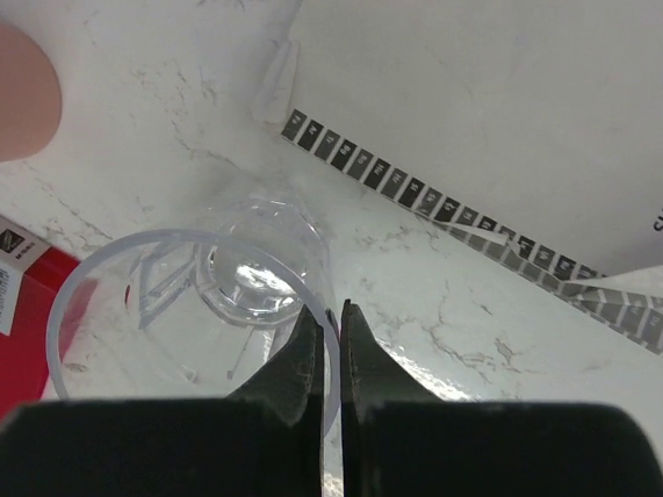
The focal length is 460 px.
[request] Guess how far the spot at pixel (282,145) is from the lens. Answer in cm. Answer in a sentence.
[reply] It's 20.1 cm away.
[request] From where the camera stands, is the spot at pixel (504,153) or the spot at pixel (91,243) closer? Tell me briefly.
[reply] the spot at pixel (504,153)
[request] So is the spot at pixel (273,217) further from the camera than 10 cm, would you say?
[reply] Yes.
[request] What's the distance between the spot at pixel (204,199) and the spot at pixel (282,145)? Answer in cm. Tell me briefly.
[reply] Around 4.5 cm.
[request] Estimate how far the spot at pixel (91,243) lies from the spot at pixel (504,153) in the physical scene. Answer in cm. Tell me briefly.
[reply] Roughly 19.9 cm in a straight line.
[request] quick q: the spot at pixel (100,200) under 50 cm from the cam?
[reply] Yes.
